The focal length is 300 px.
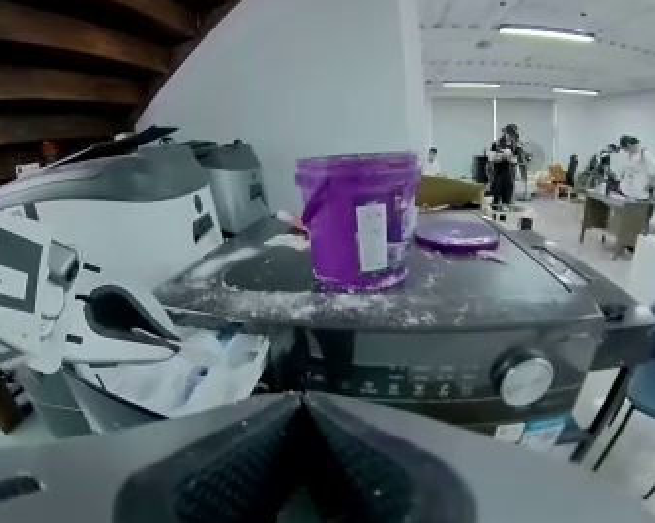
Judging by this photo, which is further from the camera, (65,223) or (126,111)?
(126,111)

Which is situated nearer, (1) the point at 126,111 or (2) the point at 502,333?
(2) the point at 502,333

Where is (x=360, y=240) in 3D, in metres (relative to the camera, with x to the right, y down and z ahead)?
(0.040, -0.025, 0.354)

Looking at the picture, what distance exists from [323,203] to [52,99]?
61.88 inches

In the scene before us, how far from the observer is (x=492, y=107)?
17.107 ft

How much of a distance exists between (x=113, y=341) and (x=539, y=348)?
0.417m

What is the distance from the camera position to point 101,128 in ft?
4.790

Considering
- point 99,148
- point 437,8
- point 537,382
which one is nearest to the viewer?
point 537,382

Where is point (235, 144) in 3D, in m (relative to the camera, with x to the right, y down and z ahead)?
(-0.434, -0.556, 1.298)

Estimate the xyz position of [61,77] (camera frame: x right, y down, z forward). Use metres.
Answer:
(-1.262, -0.882, 0.953)

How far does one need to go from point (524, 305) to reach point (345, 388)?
0.749 feet

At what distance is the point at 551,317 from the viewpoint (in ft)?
0.943

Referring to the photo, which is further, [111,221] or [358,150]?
[358,150]

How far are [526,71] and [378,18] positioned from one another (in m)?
5.202

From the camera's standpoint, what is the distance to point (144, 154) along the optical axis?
1.952 feet

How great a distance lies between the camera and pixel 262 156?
5.406 ft

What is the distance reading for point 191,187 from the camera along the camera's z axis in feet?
2.387

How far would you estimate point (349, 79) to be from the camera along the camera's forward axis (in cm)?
145.1

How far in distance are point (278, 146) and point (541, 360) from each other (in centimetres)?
162.9

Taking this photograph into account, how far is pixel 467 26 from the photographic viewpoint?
3055mm

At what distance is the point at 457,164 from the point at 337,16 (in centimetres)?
522.3

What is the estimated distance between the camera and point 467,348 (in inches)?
11.65

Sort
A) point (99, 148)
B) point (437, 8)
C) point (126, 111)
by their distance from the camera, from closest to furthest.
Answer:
1. point (99, 148)
2. point (126, 111)
3. point (437, 8)
